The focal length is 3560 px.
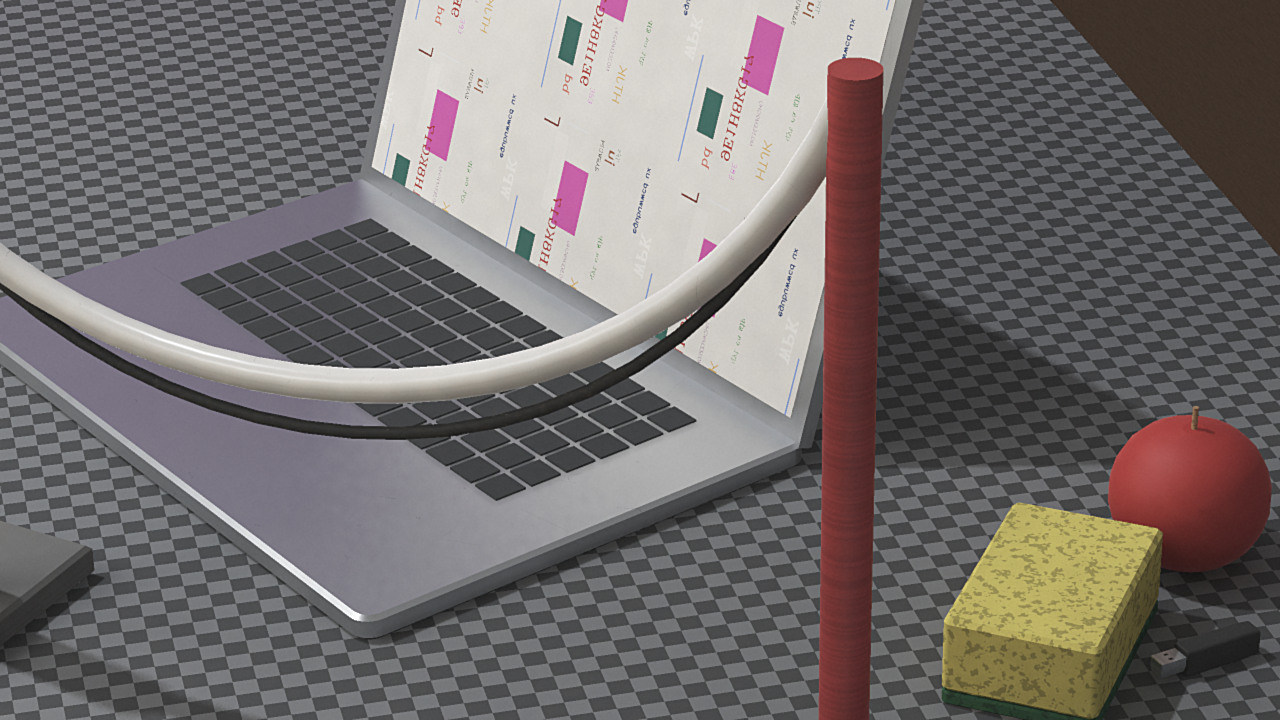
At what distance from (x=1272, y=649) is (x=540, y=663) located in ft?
0.98

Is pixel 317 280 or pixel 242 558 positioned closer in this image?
pixel 242 558

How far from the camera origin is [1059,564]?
1.44 meters

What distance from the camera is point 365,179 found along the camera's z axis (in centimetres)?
182.7

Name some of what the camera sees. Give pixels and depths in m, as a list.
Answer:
- sponge (1051, 615): 1.408 m
- laptop (487, 254): 1.752 m

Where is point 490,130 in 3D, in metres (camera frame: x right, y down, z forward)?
(-0.073, -0.113, 1.746)

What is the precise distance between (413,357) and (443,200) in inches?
5.60

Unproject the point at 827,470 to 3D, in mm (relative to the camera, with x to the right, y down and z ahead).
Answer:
(64, 38, 1224)

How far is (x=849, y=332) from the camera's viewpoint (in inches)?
46.99

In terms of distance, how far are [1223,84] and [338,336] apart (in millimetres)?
2502

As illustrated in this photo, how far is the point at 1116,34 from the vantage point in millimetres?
4158

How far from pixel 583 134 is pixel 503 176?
65 mm

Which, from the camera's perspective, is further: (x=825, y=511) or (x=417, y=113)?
(x=417, y=113)

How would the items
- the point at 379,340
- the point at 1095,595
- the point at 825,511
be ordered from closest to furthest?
the point at 825,511 < the point at 1095,595 < the point at 379,340

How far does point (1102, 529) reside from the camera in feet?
4.80

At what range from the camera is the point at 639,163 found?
5.451 feet

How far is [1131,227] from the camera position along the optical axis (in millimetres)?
1796

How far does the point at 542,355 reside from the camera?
126.7cm
